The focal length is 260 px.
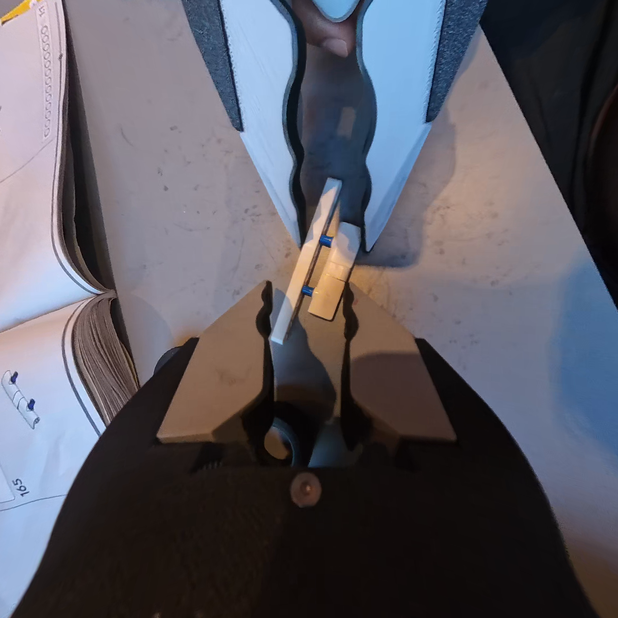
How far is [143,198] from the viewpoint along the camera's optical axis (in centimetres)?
18.8

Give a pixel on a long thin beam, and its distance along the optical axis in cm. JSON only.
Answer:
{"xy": [309, 260], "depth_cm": 15.5}

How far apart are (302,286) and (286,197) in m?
0.051

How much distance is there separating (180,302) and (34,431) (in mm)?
114

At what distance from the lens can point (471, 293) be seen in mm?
141

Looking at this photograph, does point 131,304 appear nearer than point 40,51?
Yes

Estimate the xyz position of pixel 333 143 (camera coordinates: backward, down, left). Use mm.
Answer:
(-159, -102, -15)

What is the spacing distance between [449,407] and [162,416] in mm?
76

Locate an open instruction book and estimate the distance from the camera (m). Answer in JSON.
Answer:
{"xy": [33, 200], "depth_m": 0.183}

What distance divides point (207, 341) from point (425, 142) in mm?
158

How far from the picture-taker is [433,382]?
0.076 metres

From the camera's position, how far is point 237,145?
17.3cm

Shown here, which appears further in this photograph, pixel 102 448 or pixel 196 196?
pixel 196 196

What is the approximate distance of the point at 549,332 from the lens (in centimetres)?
13.3

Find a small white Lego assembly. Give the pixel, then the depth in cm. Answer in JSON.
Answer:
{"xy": [329, 284], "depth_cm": 15.1}

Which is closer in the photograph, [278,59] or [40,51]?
[278,59]

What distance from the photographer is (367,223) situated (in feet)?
0.427

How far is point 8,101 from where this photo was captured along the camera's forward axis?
21.5 cm

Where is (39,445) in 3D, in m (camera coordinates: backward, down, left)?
(-0.160, 0.084, 0.166)

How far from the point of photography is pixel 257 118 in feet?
0.354
